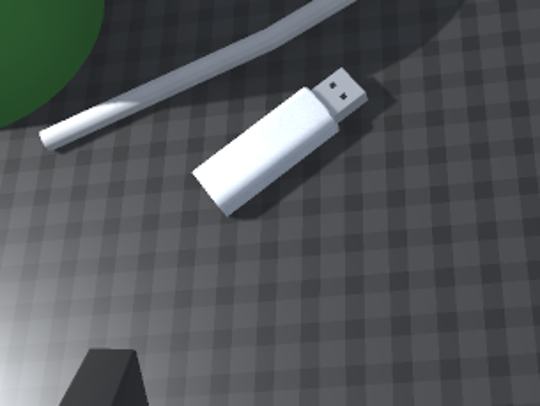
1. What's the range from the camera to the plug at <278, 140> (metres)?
0.239 metres
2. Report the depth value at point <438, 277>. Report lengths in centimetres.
21.9 centimetres
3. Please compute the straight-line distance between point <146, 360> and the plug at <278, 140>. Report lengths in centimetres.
7.0 centimetres
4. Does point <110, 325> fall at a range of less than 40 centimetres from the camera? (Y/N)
Y
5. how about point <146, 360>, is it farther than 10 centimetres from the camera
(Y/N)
Y
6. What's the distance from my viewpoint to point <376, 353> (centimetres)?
21.6 centimetres
